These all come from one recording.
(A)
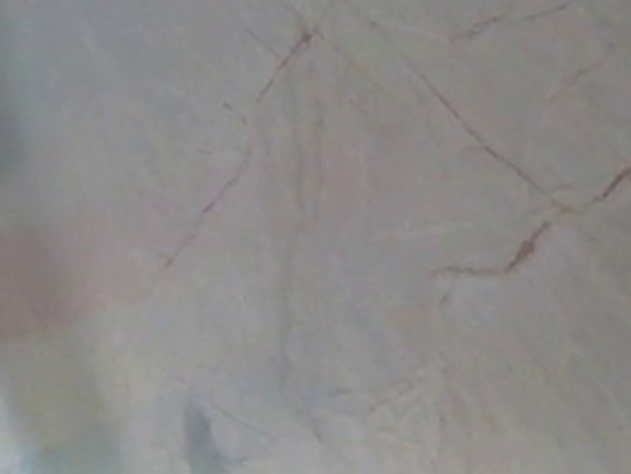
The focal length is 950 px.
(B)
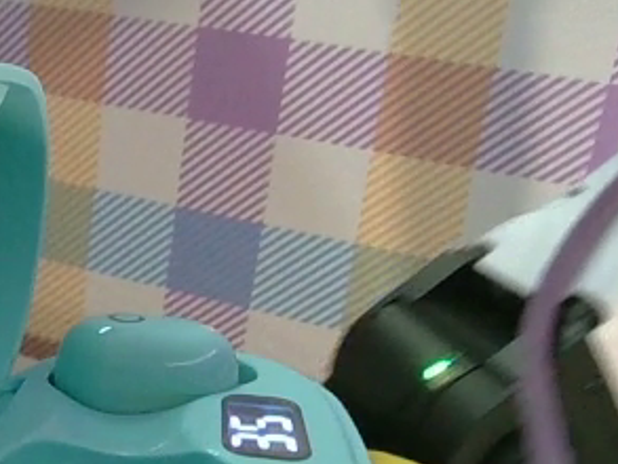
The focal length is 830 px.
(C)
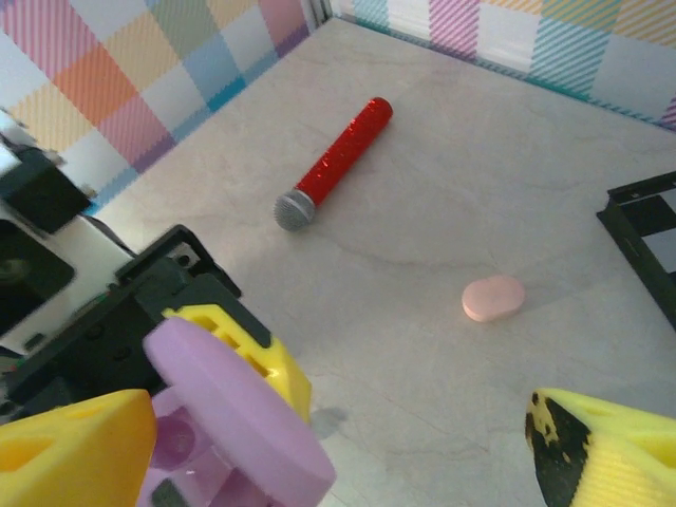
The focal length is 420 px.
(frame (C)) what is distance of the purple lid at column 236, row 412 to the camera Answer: 9.0cm
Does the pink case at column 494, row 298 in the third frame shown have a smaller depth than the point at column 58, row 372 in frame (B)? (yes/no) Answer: no
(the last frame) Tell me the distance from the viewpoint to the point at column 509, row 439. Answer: 36.7cm
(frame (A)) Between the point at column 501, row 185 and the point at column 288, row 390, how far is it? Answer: 9.5cm
